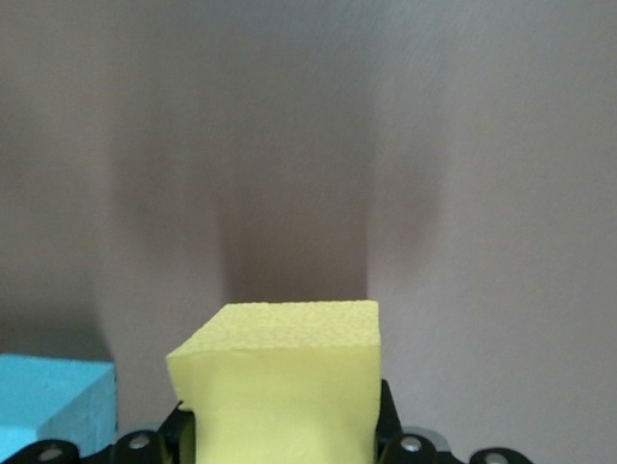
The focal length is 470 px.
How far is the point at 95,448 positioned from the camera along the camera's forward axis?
0.210 meters

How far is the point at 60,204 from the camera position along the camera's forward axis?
0.219 meters

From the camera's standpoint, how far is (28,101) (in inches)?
8.48

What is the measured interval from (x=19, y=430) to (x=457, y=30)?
23.2 centimetres

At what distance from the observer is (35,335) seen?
22.8 cm

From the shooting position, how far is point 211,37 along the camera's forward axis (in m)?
0.205

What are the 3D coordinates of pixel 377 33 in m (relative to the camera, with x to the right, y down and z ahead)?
(0.030, -0.085, 0.199)

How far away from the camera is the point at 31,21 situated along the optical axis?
211mm

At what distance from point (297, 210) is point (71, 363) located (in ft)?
0.435

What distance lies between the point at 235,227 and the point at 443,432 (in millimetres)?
137

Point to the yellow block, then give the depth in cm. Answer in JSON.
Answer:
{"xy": [281, 412], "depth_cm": 12.1}

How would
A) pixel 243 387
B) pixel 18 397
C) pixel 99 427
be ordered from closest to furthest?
pixel 243 387
pixel 18 397
pixel 99 427

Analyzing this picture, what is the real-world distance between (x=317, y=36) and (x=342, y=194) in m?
0.068

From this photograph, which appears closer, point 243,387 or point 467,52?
point 243,387

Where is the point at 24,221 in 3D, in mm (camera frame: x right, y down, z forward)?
(-134, -5, 222)

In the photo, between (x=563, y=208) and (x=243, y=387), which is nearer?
(x=243, y=387)

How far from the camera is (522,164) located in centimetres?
19.9

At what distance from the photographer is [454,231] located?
0.673ft

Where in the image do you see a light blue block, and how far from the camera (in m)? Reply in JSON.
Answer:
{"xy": [16, 412], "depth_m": 0.180}
